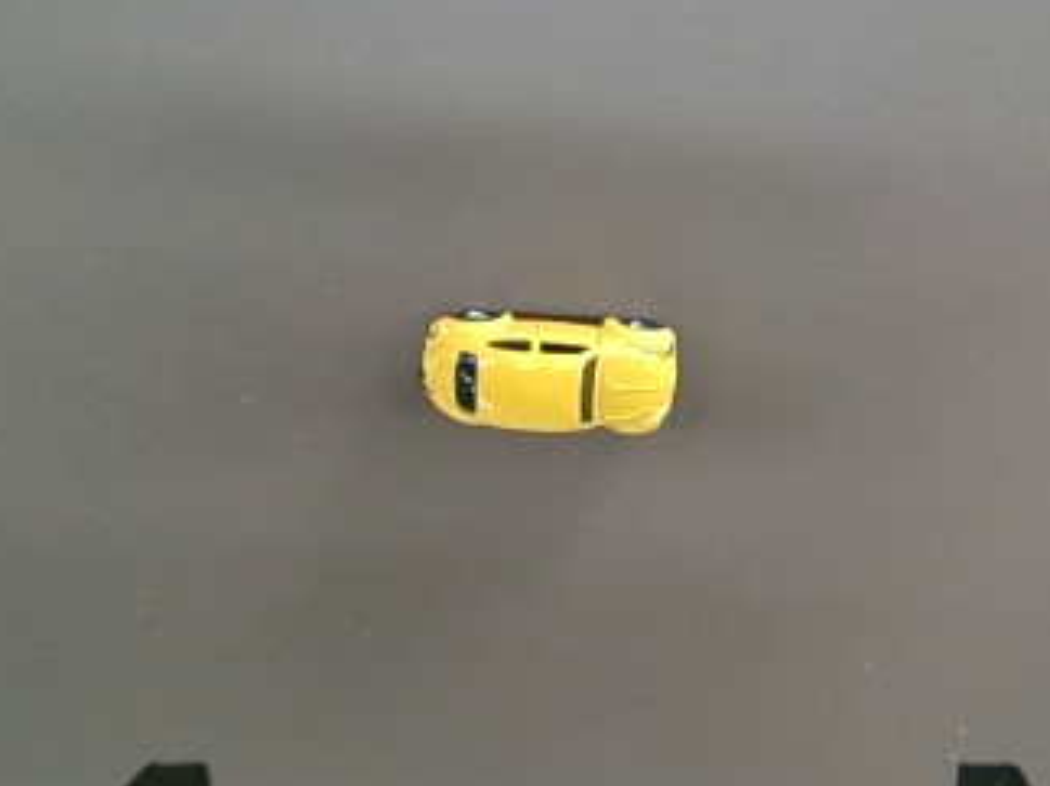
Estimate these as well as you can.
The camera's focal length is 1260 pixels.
How wide is the car, so I know how far to open the claw?
4.7 cm
real length of the car?
10.7 cm
Depth of the car from the viewer?
50.9 cm
